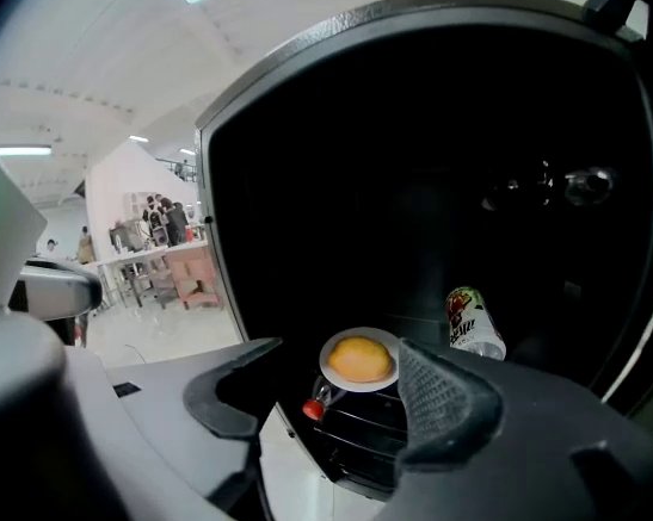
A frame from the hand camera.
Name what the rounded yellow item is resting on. A small white plate
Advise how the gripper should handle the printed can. Grip it gently but firmly around its sides so it doesn't get dented or slip.
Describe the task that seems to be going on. A robot gripper seems to be reaching into a dark compartment to pick up or place items.
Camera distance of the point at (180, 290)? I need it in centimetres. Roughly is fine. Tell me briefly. About 200 centimeters.
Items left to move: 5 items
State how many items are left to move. There are 5 items left to move.
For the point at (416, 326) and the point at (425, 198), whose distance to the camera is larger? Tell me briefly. The point at (416, 326) is further.
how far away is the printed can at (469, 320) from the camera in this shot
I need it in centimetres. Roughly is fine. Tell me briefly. Depth: 25 centimeters.
